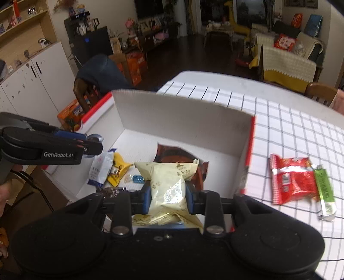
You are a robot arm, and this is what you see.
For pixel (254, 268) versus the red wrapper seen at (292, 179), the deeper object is the red wrapper seen at (292, 179).
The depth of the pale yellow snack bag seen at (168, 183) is 0.13 m.
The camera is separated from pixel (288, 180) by 0.22 m.
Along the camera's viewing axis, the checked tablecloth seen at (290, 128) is 0.32 m out.
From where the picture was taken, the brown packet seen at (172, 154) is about 0.23 m away.
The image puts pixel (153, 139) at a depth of 0.35 m.
